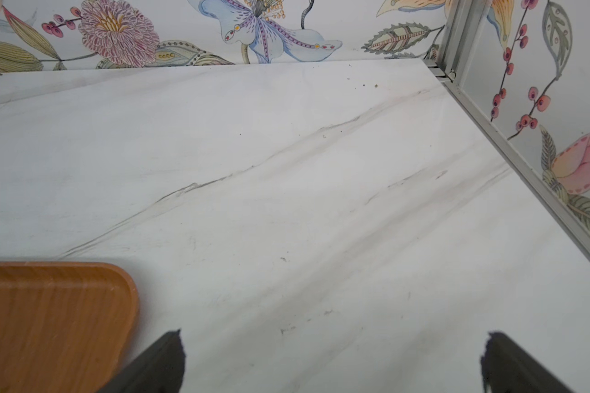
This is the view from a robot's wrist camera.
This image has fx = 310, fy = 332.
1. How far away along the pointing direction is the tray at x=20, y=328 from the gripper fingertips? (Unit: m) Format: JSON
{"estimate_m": 0.053}
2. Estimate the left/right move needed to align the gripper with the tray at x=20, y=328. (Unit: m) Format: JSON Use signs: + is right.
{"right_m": -0.174}
